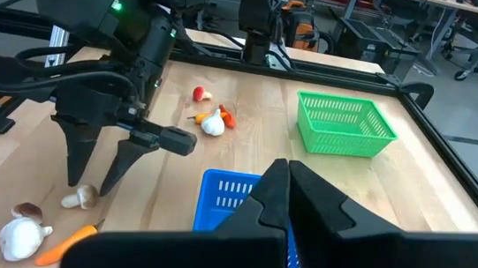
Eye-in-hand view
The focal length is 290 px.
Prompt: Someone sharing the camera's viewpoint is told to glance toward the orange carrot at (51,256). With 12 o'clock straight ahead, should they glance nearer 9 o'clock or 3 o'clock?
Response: 9 o'clock

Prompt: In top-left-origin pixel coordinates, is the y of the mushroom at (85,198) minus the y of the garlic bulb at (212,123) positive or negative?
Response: positive

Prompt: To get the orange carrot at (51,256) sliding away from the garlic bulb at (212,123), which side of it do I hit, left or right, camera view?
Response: right

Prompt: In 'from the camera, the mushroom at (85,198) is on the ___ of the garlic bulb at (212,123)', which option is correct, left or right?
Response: left

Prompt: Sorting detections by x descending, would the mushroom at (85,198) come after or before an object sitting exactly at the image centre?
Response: after

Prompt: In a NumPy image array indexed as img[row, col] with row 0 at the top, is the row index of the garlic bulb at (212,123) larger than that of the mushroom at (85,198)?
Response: no

